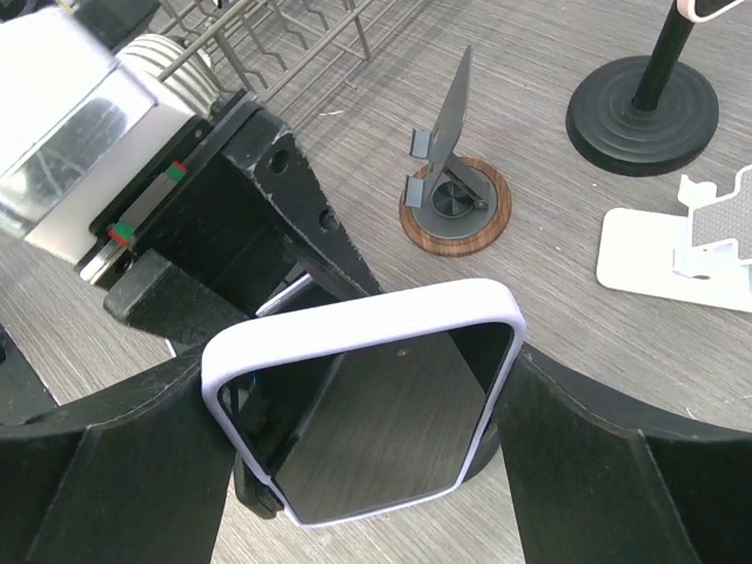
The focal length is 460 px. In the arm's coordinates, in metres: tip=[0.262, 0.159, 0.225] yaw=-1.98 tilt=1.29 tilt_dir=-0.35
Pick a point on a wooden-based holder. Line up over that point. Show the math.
Wooden-based holder: at (456, 206)
Going straight down, the gripper lands at: (434, 417)
Error right in the picture ≈ 0.026 m
Error up in the picture ≈ 0.163 m
Picture right, in the arm's axes = (cos(yaw), sin(yaw)) = (cos(-1.98), sin(-1.98)) = (-0.398, -0.917)
Picture up, in the arm's axes = (-sin(yaw), cos(yaw)) = (0.917, -0.398)
Move = error right × picture right + error up × picture up = 0.026 × (-0.398, -0.917) + 0.163 × (0.917, -0.398) = (0.139, -0.089) m
Goal = tip + move = (0.262, 0.159) + (0.139, -0.089) = (0.401, 0.070) m
Distance to move = √(0.139² + (-0.089)²) = 0.165 m
Lined up already (within 0.02 m)? 0.165 ≥ 0.02, so no
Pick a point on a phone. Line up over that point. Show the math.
Phone: at (364, 411)
Going straight down, the gripper lands at: (434, 417)
Error right in the picture ≈ 0.004 m
Error up in the picture ≈ -0.026 m
Picture right, in the arm's axes = (cos(yaw), sin(yaw)) = (cos(-1.98), sin(-1.98)) = (-0.398, -0.917)
Picture up, in the arm's axes = (-sin(yaw), cos(yaw)) = (0.917, -0.398)
Move = error right × picture right + error up × picture up = 0.004 × (-0.398, -0.917) + (-0.026) × (0.917, -0.398) = (-0.025, 0.007) m
Goal = tip + move = (0.262, 0.159) + (-0.025, 0.007) = (0.237, 0.166) m
Distance to move = √((-0.025)² + 0.007²) = 0.026 m
Lined up already (within 0.02 m)? 0.026 ≥ 0.02, so no
